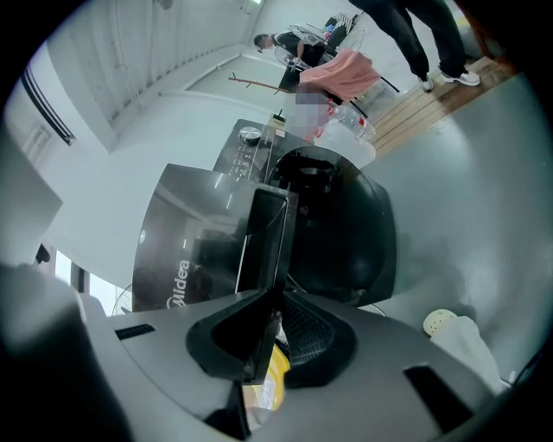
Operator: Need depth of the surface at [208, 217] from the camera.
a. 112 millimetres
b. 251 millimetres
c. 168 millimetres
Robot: a.
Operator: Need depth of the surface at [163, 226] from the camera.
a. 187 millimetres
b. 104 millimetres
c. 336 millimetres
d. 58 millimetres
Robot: b.
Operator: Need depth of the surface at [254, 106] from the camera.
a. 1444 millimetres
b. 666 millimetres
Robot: a.
